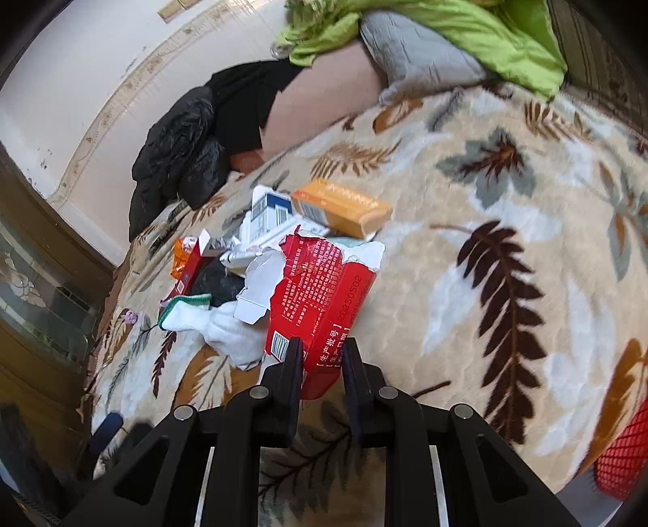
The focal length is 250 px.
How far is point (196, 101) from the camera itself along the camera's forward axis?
48.1 centimetres

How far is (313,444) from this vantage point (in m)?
0.139

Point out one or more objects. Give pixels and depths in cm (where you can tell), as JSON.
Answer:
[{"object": "red mesh basket", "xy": [623, 458]}, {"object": "torn red carton", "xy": [324, 292], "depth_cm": 13.2}]

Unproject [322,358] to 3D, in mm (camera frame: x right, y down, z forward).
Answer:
(1, 40, 123)

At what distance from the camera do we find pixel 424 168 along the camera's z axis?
24.7 centimetres

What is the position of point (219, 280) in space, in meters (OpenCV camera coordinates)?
(-0.096, 0.000, 0.225)

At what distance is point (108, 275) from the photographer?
890 mm

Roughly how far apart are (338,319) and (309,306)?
1.8 cm

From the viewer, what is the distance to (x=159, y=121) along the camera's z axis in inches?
21.73

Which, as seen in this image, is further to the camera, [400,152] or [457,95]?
[457,95]

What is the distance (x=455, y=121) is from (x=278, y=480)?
485mm

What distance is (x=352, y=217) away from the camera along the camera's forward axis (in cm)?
20.9

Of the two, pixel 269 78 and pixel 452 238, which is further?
pixel 269 78

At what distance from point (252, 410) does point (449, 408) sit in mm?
112

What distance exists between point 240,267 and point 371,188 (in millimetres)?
177

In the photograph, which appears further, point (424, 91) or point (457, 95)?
point (424, 91)

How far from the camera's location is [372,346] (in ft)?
0.534

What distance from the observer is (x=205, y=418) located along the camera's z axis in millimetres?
68
